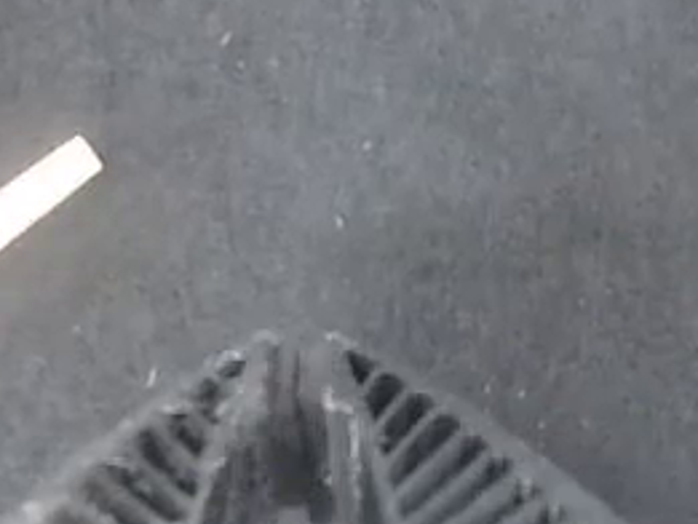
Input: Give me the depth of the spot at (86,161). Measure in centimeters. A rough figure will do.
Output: 15 centimeters, roughly.
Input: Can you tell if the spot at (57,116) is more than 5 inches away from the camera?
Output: yes
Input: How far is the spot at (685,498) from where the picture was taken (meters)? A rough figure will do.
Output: I'd estimate 0.15 meters.
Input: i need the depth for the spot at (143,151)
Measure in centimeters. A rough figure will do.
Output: Close to 15 centimeters.
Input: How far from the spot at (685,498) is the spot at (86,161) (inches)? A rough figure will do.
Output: Estimated: 3 inches.
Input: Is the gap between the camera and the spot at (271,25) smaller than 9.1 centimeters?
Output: no
